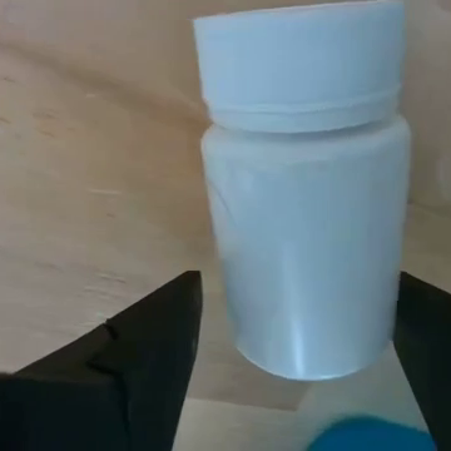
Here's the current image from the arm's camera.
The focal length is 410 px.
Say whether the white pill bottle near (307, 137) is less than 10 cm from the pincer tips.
yes
